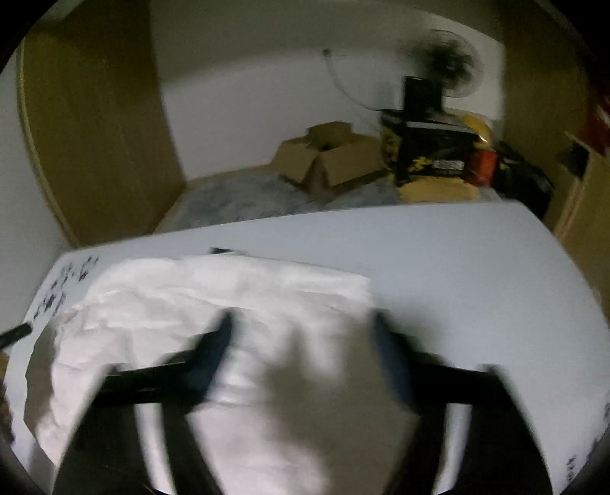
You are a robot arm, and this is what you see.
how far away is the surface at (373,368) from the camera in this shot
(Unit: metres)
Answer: approx. 0.17 m
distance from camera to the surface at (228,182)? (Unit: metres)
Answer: approx. 1.45 m
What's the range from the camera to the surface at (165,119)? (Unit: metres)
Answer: approx. 1.18 m
